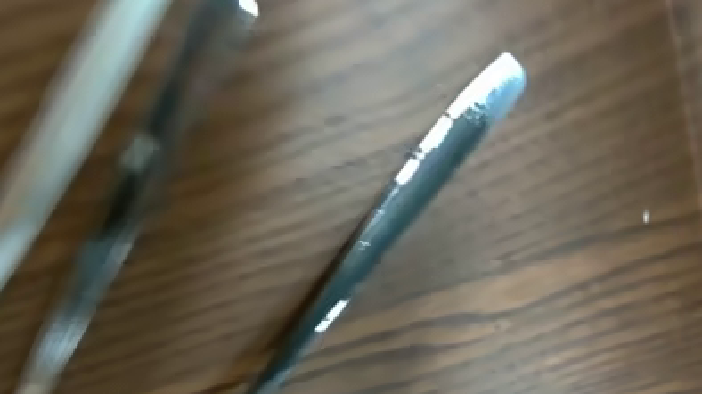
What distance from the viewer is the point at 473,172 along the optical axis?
5.95 inches

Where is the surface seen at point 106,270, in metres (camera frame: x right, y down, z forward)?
(-0.061, 0.018, 0.141)

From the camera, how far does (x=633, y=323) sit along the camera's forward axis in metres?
0.166

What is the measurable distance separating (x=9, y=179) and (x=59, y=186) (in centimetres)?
1.2

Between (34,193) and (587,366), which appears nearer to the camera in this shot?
(34,193)

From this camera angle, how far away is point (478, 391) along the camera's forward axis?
16.2cm

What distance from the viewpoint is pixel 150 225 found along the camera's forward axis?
0.141 meters

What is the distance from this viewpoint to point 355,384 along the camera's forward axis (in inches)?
6.15

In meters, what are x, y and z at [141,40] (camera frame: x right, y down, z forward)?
(-0.048, -0.036, 0.134)

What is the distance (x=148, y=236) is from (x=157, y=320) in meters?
0.022

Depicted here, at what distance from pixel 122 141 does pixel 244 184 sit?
0.101 ft

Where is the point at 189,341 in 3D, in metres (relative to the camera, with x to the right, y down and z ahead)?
(-0.042, 0.038, 0.147)

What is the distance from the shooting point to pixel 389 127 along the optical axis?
14.6 cm

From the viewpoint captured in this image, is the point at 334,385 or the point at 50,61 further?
the point at 334,385

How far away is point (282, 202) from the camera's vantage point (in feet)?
0.476

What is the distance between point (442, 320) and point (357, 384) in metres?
0.029

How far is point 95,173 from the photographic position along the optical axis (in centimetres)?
13.7

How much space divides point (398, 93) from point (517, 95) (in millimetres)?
31

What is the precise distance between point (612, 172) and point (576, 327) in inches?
1.73

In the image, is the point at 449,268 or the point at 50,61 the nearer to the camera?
the point at 50,61

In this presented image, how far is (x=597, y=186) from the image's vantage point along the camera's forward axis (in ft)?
0.514
